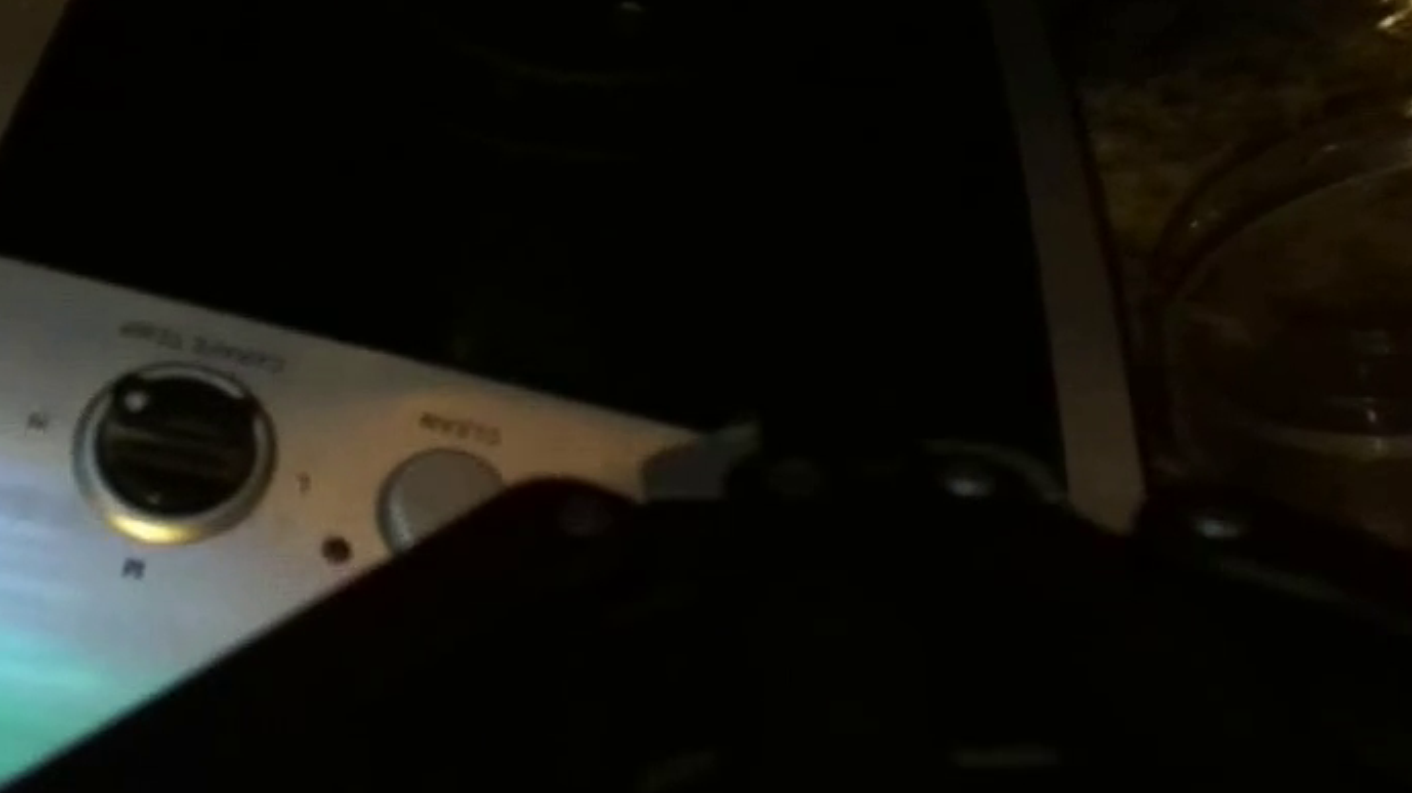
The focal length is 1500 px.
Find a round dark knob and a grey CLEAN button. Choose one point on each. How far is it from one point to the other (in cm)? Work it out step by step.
Round dark knob: at (179, 439), depth: about 15.5 cm
Grey CLEAN button: at (425, 490), depth: about 16.0 cm
Offset in the image plane: about 2.6 cm
Depth offset = 16.0 - 15.5 = 0.5 cm
Total distance = sqrt(offset in the image plane^2 + depth offset^2) = sqrt(2.6^2 + 0.5^2) = 2.6 cm
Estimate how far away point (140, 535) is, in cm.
15.0
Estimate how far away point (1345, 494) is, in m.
0.446
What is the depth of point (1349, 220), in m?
0.437
